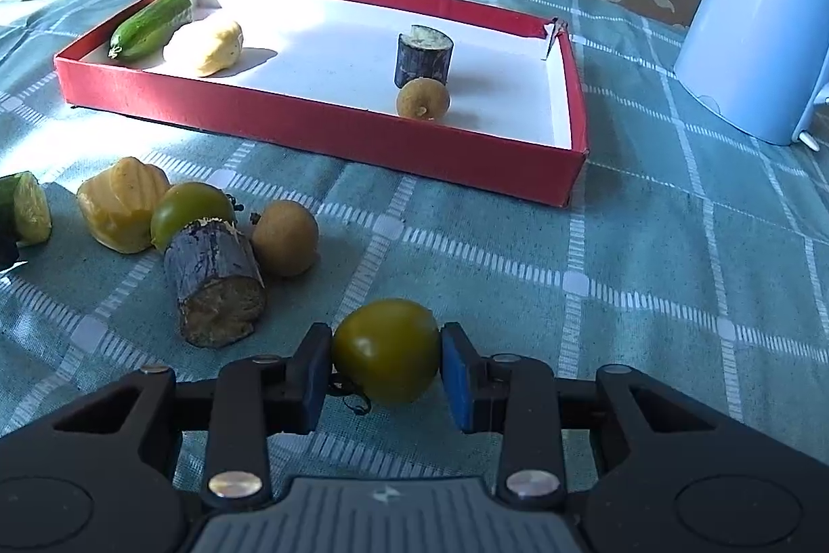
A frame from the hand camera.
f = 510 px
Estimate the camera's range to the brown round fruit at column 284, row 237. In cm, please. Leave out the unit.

19.2

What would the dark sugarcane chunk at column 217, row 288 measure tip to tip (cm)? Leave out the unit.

4.6

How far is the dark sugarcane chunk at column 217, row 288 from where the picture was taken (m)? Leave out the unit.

0.163

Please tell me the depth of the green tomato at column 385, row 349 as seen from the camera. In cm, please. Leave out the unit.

13.0

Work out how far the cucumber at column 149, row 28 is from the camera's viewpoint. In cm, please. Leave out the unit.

31.0

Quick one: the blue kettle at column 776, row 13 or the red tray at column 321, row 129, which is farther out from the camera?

blue kettle

